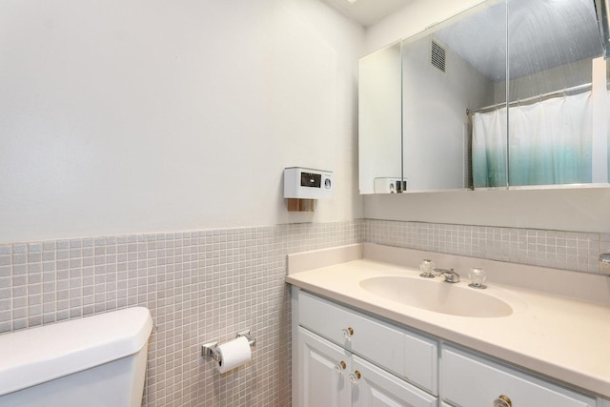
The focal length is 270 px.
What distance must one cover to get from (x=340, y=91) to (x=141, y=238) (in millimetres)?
1270

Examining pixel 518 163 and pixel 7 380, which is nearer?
pixel 7 380

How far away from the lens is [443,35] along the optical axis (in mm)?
1299

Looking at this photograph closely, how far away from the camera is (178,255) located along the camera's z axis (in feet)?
3.33

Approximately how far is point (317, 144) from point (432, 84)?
63 cm

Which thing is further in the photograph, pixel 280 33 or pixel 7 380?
pixel 280 33

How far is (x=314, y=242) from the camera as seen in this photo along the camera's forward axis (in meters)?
1.45

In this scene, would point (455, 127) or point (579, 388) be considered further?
point (455, 127)

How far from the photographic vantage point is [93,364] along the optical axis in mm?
670

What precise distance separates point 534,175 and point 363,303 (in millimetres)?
804

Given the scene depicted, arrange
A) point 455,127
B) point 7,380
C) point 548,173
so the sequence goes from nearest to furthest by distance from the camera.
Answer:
point 7,380, point 548,173, point 455,127

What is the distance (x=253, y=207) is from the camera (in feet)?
4.00

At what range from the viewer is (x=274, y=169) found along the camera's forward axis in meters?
1.29

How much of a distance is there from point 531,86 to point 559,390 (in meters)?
1.01

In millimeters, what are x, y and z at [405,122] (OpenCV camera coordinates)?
(532, -428, 1448)

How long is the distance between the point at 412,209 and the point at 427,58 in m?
0.77

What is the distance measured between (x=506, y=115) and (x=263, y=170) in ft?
3.37

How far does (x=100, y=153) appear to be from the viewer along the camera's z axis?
2.86 feet

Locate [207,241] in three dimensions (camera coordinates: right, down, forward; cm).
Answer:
(-39, 15, 108)

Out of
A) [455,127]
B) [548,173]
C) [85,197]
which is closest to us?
[85,197]

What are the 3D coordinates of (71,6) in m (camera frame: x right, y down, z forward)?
(-0.70, -0.59, 0.82)

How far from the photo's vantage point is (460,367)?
2.47 ft

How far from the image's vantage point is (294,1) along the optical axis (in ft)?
4.50
